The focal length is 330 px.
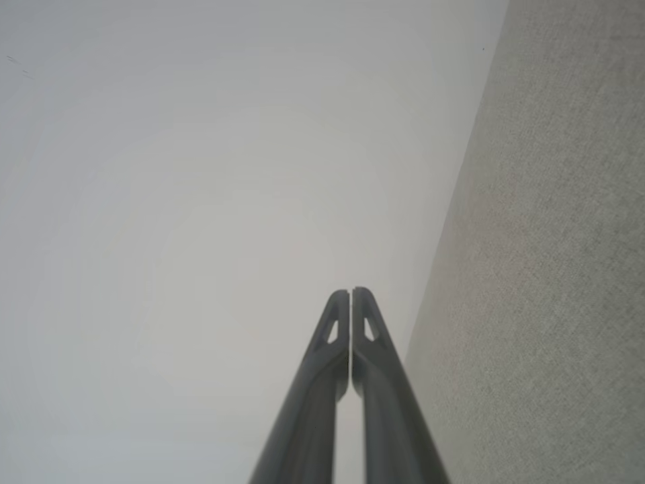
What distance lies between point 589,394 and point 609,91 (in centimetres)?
15.8

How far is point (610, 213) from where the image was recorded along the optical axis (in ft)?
0.50

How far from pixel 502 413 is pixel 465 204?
20.5cm

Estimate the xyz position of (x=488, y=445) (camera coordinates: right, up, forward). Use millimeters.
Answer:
(134, -165, 256)

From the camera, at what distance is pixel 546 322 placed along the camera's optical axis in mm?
195

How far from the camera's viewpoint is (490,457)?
0.824ft

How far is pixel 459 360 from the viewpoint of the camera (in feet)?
1.07

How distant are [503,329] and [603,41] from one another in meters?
0.20

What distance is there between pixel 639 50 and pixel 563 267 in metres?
0.12

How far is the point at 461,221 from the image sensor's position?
36.4 cm

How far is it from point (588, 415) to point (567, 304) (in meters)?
0.06

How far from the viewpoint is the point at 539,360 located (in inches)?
7.88

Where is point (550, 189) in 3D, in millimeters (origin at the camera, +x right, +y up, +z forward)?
(146, 33, 201)

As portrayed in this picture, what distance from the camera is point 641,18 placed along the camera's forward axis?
0.14 meters

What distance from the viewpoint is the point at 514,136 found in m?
0.26

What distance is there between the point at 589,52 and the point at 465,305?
0.742 ft

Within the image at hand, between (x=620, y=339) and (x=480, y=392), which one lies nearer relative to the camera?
(x=620, y=339)

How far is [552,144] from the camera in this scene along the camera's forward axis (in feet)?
0.67

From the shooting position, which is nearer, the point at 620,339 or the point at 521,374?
the point at 620,339

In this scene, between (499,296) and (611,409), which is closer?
(611,409)

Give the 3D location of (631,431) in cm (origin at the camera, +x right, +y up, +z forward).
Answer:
(14.0, -8.6, 13.5)
